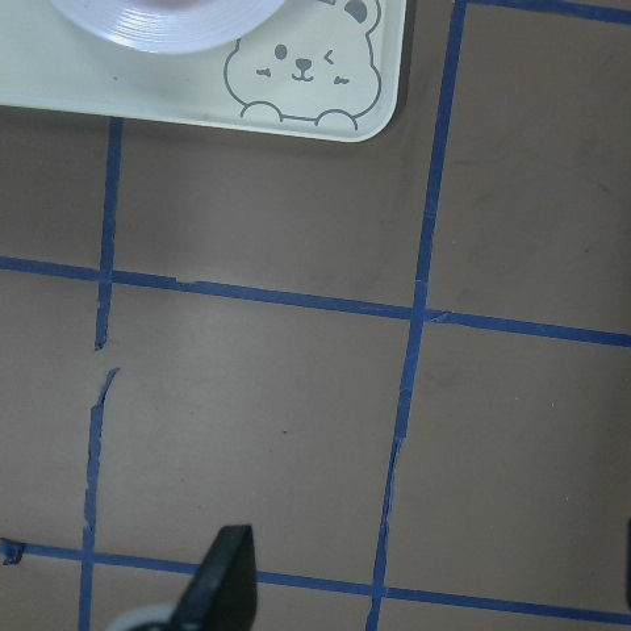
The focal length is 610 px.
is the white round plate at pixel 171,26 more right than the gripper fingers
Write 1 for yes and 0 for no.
0
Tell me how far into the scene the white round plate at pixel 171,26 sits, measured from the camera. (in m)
0.45 m
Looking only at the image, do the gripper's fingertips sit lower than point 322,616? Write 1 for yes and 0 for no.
0
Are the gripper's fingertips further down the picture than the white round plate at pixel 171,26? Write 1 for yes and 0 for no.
1
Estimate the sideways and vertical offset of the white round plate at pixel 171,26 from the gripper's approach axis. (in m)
0.17 m left and 0.24 m up
